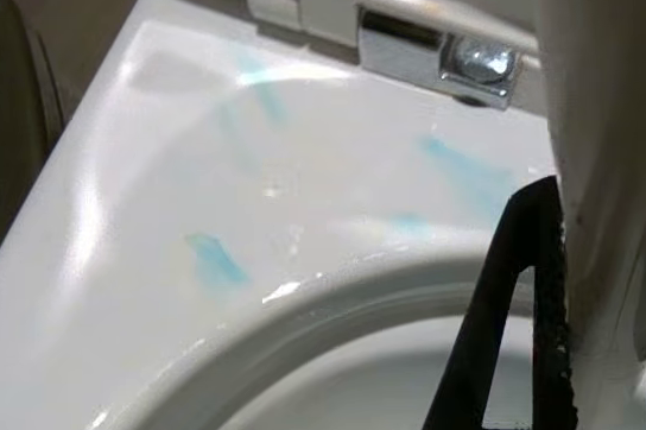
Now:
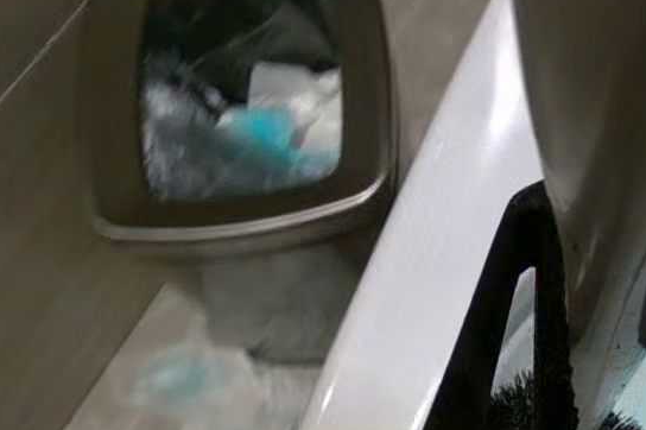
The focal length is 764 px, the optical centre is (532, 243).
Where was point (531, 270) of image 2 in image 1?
on the gripper
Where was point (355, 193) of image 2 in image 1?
hidden
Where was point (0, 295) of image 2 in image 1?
out of view
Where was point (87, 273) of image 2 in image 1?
out of view
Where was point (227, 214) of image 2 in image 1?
out of view
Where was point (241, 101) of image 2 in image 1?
out of view
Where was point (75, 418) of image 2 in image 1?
out of view
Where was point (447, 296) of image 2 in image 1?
out of view
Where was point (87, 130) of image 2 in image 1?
out of view
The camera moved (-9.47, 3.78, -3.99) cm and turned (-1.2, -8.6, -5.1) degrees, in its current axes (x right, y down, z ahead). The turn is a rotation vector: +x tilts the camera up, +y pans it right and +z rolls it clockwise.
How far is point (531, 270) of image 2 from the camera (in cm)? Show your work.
Same point in image 1: it moves with the camera, so can't triangulate
Depth by eye ≈ 10.6 cm
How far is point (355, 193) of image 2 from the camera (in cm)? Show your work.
Same point in image 1: hidden, so can't triangulate
Depth by eye ≈ 42.7 cm
